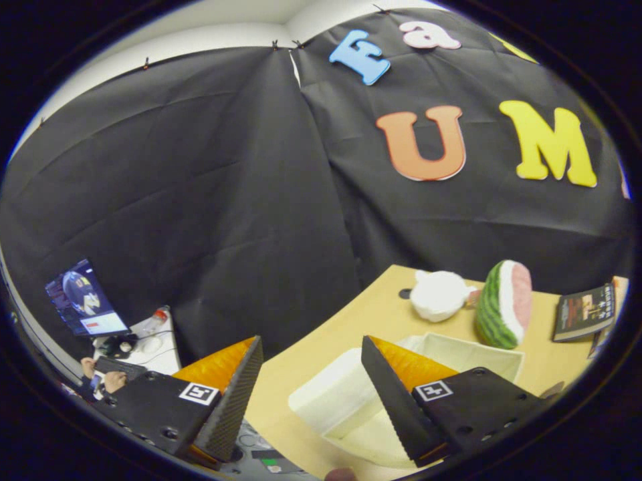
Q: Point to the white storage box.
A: (344, 401)
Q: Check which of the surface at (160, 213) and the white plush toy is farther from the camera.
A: surface at (160, 213)
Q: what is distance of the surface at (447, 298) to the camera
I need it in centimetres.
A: 44.1
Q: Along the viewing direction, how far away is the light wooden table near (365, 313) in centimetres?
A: 61.3
